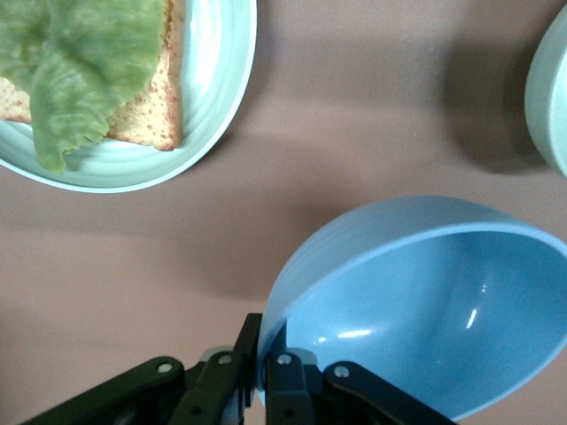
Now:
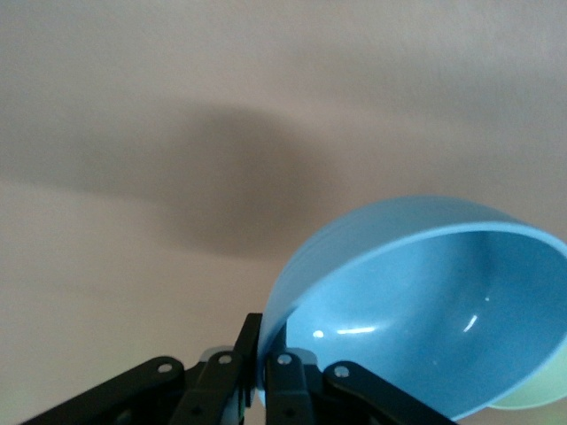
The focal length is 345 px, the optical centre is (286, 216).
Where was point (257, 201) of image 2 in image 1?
hidden
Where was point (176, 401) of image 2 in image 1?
on the gripper
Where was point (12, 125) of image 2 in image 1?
hidden
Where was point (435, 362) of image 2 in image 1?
moved
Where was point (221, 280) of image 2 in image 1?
hidden
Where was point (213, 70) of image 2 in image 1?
hidden
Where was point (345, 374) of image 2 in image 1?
on the gripper
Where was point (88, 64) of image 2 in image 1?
hidden
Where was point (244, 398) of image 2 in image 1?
on the gripper
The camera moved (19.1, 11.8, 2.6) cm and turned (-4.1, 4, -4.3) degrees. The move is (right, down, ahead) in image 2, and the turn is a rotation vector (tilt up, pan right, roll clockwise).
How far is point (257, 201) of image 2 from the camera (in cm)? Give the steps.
In image 1: hidden, so can't triangulate
Estimated depth: about 29.9 cm
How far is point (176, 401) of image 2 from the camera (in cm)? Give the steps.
In image 1: it moves with the camera, so can't triangulate
Estimated depth: about 10.7 cm
